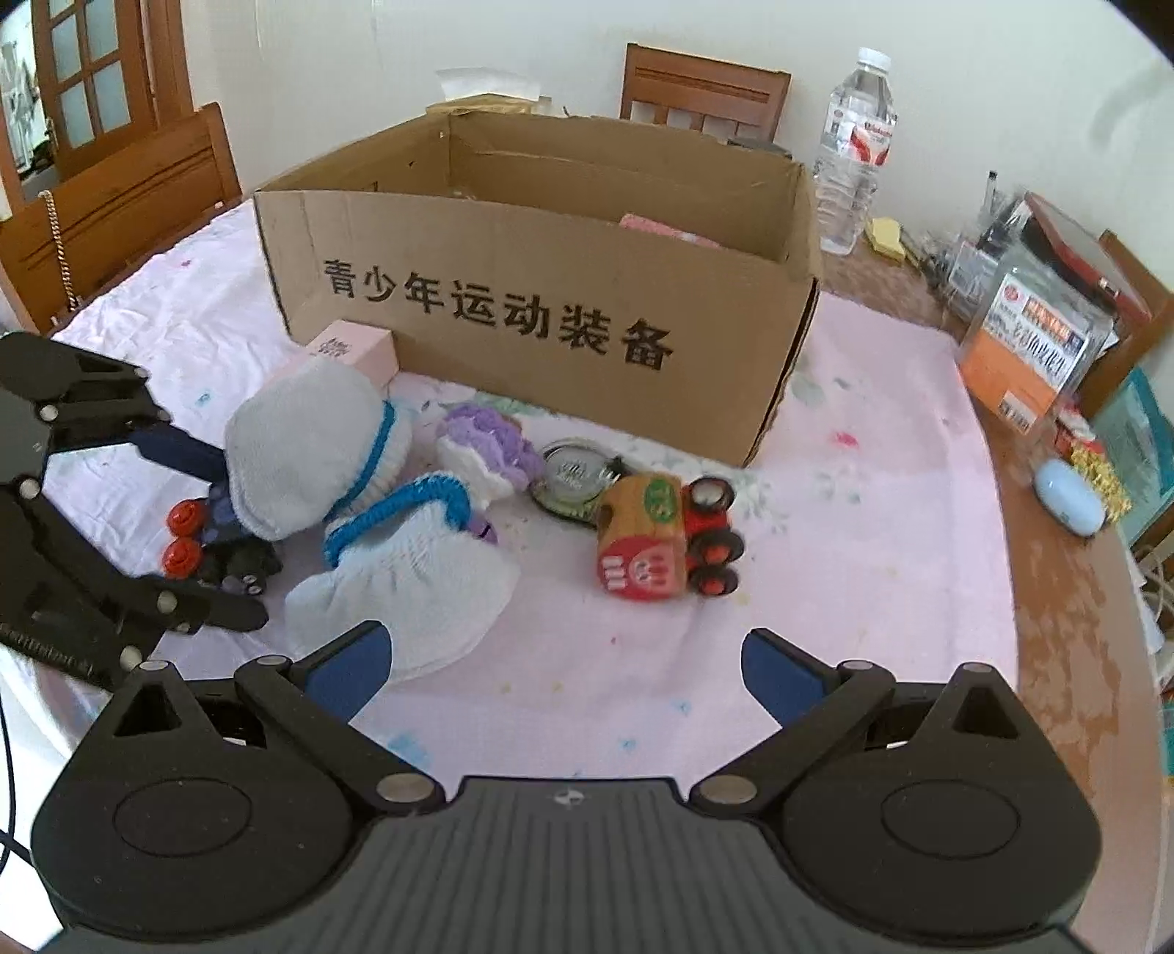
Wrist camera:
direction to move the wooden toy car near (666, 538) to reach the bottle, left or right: right
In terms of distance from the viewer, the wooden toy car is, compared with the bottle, closer.
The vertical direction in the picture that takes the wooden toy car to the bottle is up.
